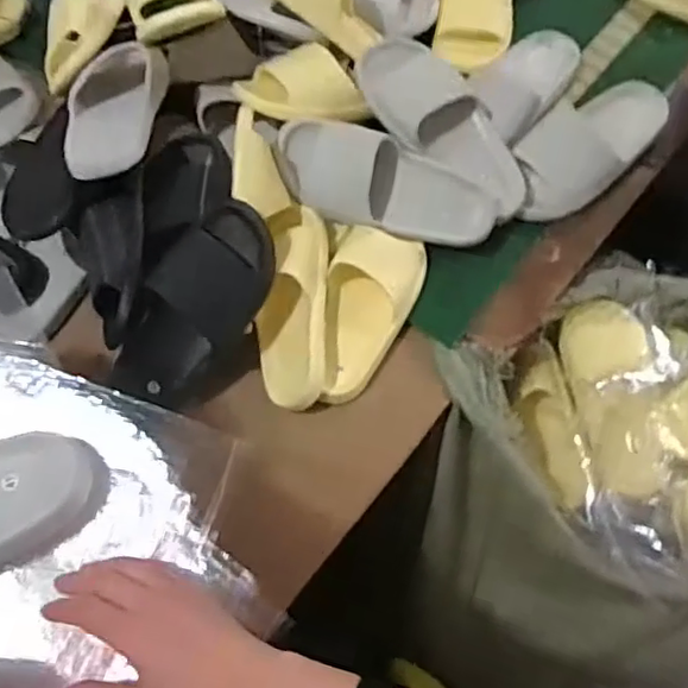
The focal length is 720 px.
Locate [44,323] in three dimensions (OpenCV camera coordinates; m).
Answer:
(-0.368, -0.024, 0.866)

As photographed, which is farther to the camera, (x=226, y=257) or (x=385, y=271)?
(x=385, y=271)

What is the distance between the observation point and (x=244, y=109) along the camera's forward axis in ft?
2.725

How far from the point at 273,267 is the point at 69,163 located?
244mm

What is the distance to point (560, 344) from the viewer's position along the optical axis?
0.971 m

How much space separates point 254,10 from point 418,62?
0.212 meters

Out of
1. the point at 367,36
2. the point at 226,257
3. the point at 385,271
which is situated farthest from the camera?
the point at 367,36

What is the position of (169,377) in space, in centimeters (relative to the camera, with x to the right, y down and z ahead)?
(-19.9, 3.8, 80.3)

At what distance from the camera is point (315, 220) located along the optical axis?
87.6cm

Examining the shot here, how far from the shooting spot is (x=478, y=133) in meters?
0.900

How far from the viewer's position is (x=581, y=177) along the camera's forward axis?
949 mm

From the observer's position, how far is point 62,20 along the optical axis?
92.6 cm

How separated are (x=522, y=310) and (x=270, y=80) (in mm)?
417

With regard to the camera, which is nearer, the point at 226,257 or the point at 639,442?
the point at 226,257

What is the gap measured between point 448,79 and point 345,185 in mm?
206

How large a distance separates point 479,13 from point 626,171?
31.0cm

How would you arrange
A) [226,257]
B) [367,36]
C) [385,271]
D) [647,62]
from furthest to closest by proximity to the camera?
[647,62] > [367,36] > [385,271] > [226,257]

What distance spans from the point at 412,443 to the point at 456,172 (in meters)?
0.330

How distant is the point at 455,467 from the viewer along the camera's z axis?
90.2 centimetres

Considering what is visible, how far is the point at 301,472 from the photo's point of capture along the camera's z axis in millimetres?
824

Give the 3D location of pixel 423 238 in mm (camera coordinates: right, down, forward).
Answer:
(94, -126, 871)

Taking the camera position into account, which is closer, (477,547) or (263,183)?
(263,183)

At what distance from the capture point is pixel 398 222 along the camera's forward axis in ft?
2.847
